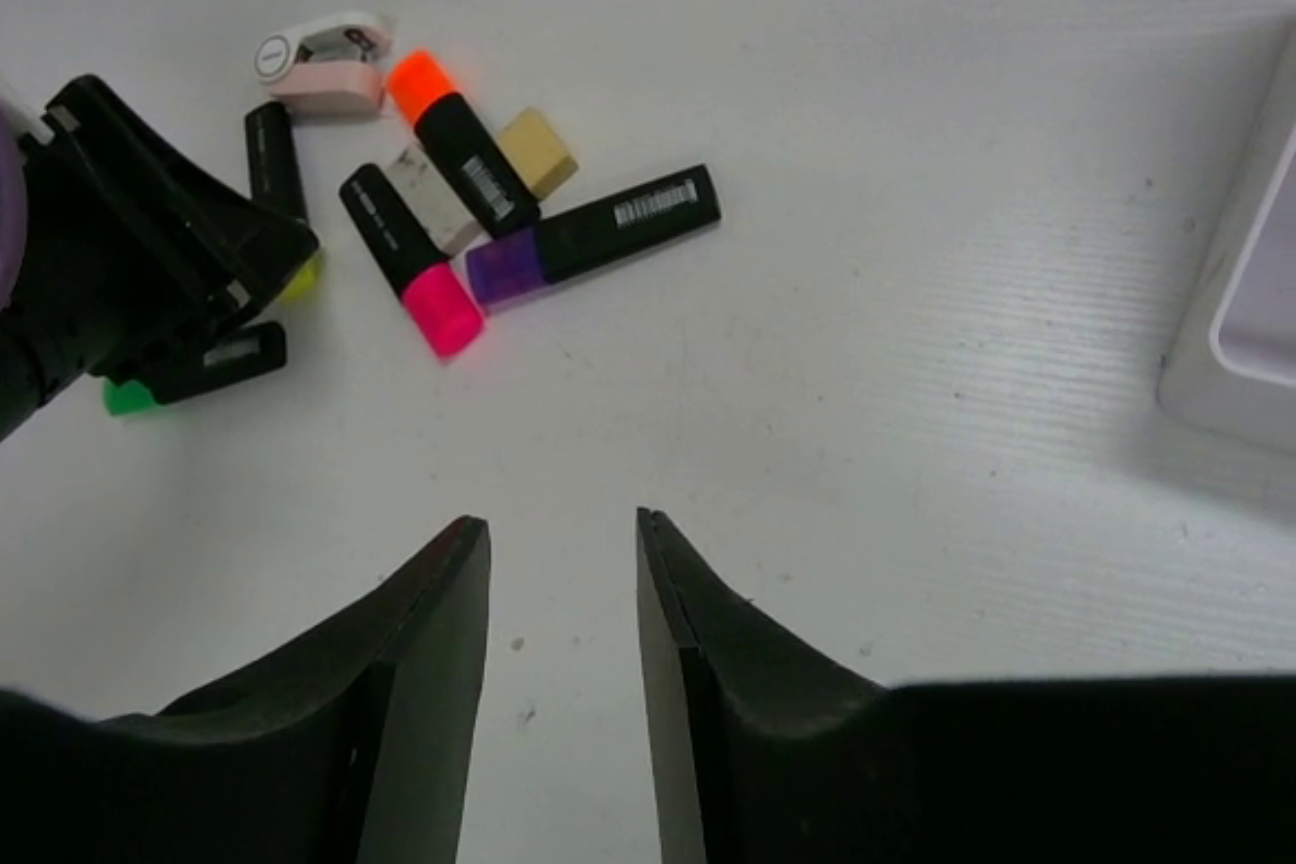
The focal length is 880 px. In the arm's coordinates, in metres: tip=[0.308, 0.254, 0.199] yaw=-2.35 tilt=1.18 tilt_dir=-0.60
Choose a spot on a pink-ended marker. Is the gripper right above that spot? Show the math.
Pink-ended marker: pixel (414, 259)
Going straight down, the gripper lands at: (783, 594)
Gap right in the picture ≈ -0.142 m
Gap up in the picture ≈ 0.144 m
Picture right, in the arm's axes = (cos(yaw), sin(yaw)) = (cos(-2.35), sin(-2.35)) = (-0.703, -0.711)
Picture up, in the arm's axes = (-sin(yaw), cos(yaw)) = (0.711, -0.703)
Move = gap right · picture right + gap up · picture up = -0.142 · (-0.703, -0.711) + 0.144 · (0.711, -0.703) = (0.202, 0.000) m
New position = tip + move = (0.308, 0.254) + (0.202, 0.000) = (0.510, 0.254) m
Length of the move = √(0.202² + 0.000²) = 0.202 m
Lined up (within 0.02 m)? 0.202 ≥ 0.02, so no
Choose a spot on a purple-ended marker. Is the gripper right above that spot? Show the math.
Purple-ended marker: pixel (600, 235)
Going straight down, the gripper lands at: (783, 594)
Gap right in the picture ≈ -0.056 m
Gap up in the picture ≈ 0.138 m
Picture right, in the arm's axes = (cos(yaw), sin(yaw)) = (cos(-2.35), sin(-2.35)) = (-0.703, -0.711)
Picture up, in the arm's axes = (-sin(yaw), cos(yaw)) = (0.711, -0.703)
Move = gap right · picture right + gap up · picture up = -0.056 · (-0.703, -0.711) + 0.138 · (0.711, -0.703) = (0.137, -0.057) m
New position = tip + move = (0.308, 0.254) + (0.137, -0.057) = (0.445, 0.197) m
Length of the move = √(0.137² + (-0.057)²) = 0.148 m
Lined up (within 0.02 m)? 0.148 ≥ 0.02, so no
